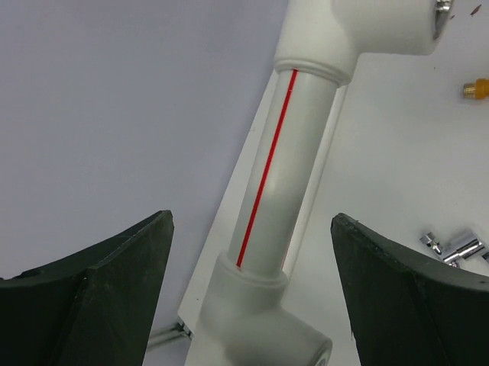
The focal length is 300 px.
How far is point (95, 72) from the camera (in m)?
0.42
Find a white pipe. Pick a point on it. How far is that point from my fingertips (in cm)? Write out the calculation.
Where the fingertips would meet: pixel (250, 221), depth ≈ 14.9 cm
White pipe: pixel (302, 99), depth ≈ 12.7 cm
Forward = object depth - fingertip depth = 12.7 - 14.9 = -2.2 cm
Right of the fingertips ≈ 2.2 cm
Down from the fingertips ≈ -5.5 cm
Straight-line distance = √(forward² + right² + down²) = √((-2.2)² + 2.2² + (-5.5)²) = 6.3 cm
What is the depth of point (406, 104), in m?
0.45
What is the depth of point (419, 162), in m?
0.43
